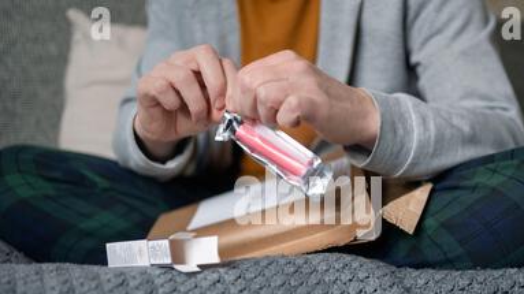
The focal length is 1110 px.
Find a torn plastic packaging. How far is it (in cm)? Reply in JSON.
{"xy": [278, 153], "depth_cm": 97.8}
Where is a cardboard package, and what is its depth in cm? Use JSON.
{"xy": [298, 226], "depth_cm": 102.9}
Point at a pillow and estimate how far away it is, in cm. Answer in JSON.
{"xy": [96, 84], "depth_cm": 158.5}
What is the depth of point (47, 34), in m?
1.65
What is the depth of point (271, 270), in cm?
93.8
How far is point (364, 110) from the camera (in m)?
1.03
